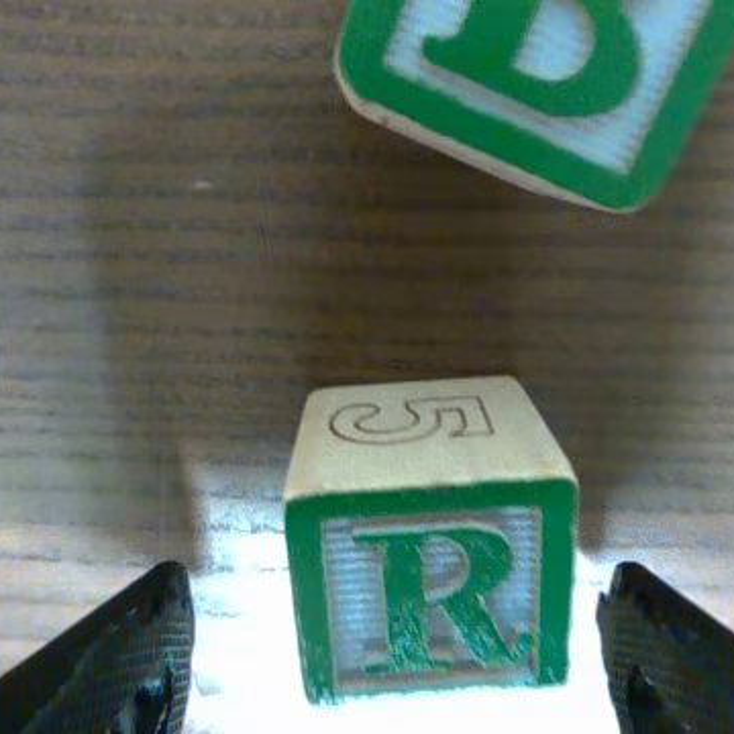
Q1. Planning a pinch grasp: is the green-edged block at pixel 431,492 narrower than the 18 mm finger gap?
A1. no

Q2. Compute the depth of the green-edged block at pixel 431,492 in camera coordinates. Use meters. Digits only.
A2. 0.066

